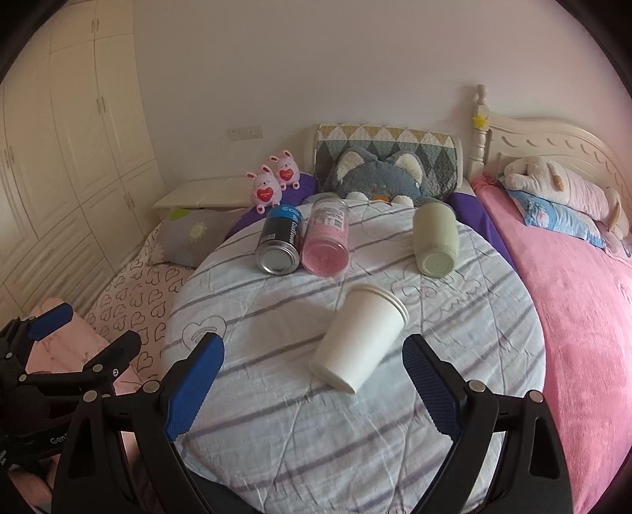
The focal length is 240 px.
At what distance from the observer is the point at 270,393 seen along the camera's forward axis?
0.742 ft

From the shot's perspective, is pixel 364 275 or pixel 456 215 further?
pixel 456 215

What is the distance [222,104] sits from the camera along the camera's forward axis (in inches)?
47.31

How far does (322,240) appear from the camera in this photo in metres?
0.32

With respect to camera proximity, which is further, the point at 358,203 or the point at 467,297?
the point at 358,203

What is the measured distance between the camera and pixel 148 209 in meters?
1.68

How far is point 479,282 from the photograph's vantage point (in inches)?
12.15

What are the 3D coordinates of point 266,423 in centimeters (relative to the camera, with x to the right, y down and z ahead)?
(-4.3, 14.7, 20.0)

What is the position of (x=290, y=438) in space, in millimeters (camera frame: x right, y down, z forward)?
(-20, 155, 188)

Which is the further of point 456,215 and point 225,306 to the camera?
point 456,215

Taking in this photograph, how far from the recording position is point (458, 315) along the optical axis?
0.892 ft

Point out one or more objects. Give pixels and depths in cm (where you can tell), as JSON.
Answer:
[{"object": "pink blanket", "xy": [573, 297]}, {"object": "grey cat cushion", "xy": [379, 174], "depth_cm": 89.9}, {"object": "pale green tumbler", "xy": [435, 237], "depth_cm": 30.8}, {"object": "blue-and-black can", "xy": [279, 241], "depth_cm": 33.2}, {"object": "pink bottle", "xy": [326, 237], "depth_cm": 32.1}]

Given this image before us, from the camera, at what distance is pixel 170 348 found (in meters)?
0.27

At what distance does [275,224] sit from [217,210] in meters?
1.05

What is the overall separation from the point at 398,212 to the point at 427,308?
0.857 ft

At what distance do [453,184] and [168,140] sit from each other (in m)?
1.94

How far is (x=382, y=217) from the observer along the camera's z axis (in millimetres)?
466

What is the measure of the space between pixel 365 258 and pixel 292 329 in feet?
0.55
